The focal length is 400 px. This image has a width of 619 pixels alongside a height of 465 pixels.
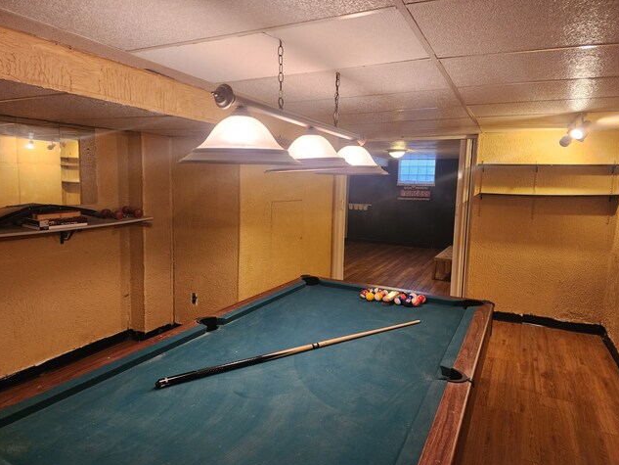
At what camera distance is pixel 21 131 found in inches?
119

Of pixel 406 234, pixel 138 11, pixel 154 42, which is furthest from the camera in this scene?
pixel 406 234

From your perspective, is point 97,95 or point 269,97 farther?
point 269,97

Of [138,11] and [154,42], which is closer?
[138,11]

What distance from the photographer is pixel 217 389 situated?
1.61m

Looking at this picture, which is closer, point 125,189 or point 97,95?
point 97,95

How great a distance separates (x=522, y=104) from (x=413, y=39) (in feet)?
5.44

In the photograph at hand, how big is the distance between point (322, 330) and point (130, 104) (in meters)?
1.72

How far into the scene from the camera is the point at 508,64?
2.02 m

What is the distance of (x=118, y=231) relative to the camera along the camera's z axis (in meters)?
3.89

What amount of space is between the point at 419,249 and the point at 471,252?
5093 mm

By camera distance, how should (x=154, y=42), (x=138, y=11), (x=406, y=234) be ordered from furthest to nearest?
1. (x=406, y=234)
2. (x=154, y=42)
3. (x=138, y=11)

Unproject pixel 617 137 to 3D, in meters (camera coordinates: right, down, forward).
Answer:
(3.10, -0.96, 4.02)

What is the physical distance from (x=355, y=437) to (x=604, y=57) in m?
2.02

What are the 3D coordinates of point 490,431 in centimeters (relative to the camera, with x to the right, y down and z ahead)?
(118, 130, 260)

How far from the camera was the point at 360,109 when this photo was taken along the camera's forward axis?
3288mm

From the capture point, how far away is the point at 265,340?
82.6 inches

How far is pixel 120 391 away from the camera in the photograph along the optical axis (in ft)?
5.13

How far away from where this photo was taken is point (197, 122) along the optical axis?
9.68 ft

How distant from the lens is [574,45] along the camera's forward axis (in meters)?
1.73

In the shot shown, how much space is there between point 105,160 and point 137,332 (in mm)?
1741

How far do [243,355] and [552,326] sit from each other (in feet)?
13.2

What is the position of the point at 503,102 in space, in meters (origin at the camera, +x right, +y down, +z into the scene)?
(1.41, -0.95, 2.91)
